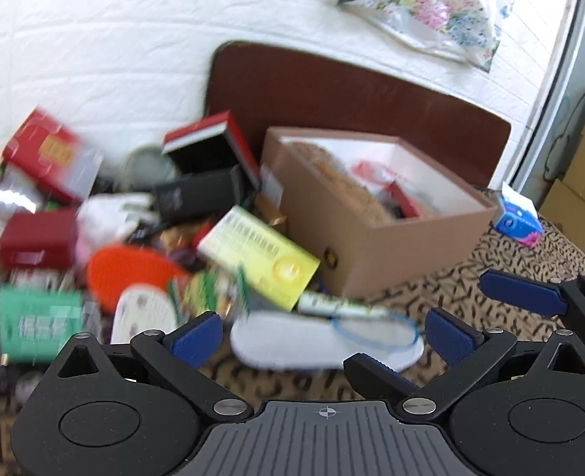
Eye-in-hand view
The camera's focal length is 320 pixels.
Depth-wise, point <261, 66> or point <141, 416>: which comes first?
Point <141, 416>.

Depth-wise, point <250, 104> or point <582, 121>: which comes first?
Point <250, 104>.

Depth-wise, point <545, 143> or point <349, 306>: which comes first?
Point <349, 306>.

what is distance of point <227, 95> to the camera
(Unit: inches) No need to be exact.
18 inches.

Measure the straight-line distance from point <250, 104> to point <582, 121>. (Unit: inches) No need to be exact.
67 inches.

